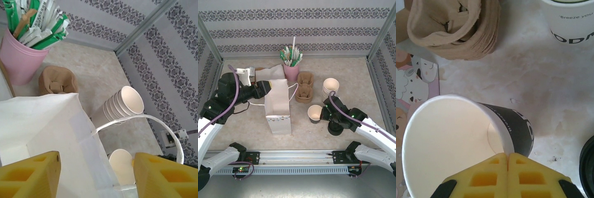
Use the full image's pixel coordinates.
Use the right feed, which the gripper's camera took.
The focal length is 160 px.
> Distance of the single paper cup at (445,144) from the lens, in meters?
approx. 0.149 meters
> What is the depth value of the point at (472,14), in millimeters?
approx. 177 millimeters
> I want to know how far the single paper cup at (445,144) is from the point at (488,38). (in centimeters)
approx. 13.6 centimeters
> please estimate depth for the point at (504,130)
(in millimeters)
approx. 100 millimeters
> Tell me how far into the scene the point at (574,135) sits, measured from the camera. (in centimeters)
approx. 20.7 centimeters
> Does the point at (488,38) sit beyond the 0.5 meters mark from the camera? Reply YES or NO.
NO
